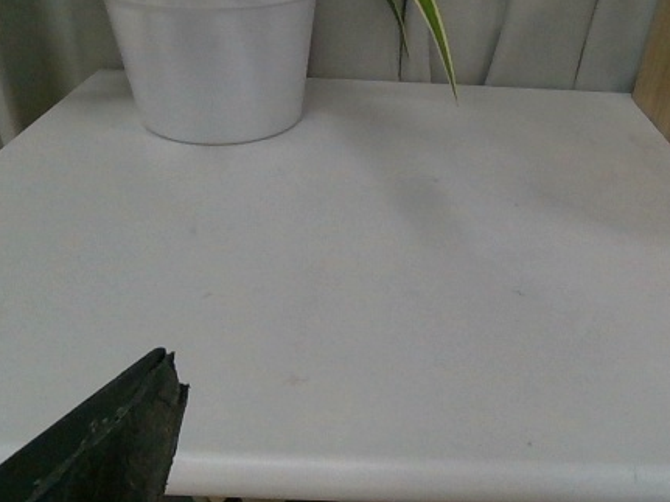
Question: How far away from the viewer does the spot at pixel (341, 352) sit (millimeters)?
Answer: About 312 millimeters.

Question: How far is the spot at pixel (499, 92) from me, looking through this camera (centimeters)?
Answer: Roughly 62.8 centimeters.

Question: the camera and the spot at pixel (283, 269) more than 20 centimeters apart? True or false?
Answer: True.

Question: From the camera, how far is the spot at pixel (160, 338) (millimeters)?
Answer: The depth is 319 millimeters.

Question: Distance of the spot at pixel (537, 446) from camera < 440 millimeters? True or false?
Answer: True.

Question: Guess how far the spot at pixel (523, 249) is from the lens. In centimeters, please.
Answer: Somewhere near 39.3 centimeters.

